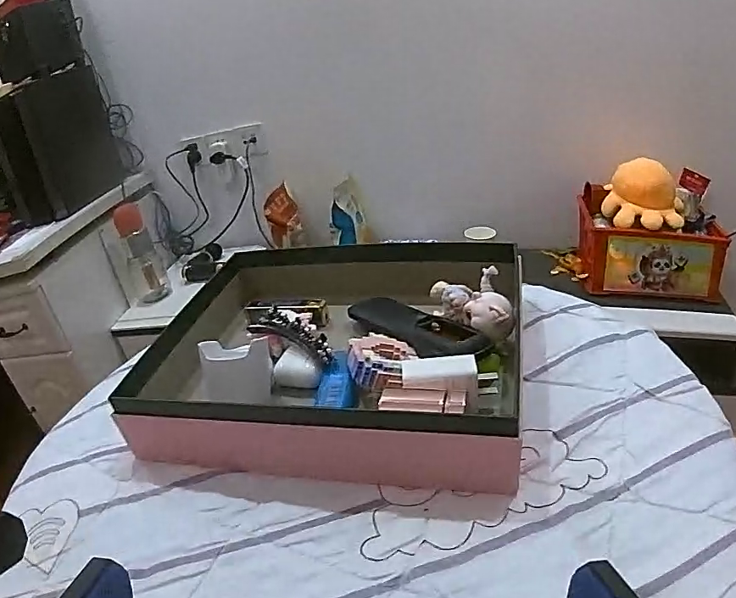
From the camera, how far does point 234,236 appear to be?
146.2 cm

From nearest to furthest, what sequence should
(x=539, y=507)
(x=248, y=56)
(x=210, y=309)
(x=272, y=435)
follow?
(x=539, y=507)
(x=272, y=435)
(x=210, y=309)
(x=248, y=56)

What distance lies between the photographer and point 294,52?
118.9cm

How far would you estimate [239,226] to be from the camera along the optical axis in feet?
4.748

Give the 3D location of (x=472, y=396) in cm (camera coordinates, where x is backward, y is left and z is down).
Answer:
(-33.4, -6.9, 6.2)

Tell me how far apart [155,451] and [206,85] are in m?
1.174

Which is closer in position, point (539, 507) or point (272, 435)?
point (539, 507)

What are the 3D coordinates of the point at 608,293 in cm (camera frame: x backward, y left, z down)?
(-107.2, -52.6, -3.4)

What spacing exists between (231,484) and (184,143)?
1241 millimetres

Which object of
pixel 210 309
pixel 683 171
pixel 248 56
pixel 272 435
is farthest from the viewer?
pixel 248 56

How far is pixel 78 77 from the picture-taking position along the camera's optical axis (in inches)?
45.05

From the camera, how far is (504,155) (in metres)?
1.214

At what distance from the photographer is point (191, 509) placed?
0.310 metres

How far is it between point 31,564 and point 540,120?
4.096ft

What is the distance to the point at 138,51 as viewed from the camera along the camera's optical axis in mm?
1233

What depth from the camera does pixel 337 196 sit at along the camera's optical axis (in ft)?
3.952

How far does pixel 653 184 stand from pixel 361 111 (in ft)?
2.255

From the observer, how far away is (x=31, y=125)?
40.13 inches

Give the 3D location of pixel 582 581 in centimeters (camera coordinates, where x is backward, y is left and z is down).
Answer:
(-9.5, -4.8, 5.9)

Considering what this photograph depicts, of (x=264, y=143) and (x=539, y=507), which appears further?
(x=264, y=143)

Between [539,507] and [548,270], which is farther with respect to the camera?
[548,270]

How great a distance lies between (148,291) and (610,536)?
1244 millimetres

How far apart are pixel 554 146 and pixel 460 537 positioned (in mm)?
1113
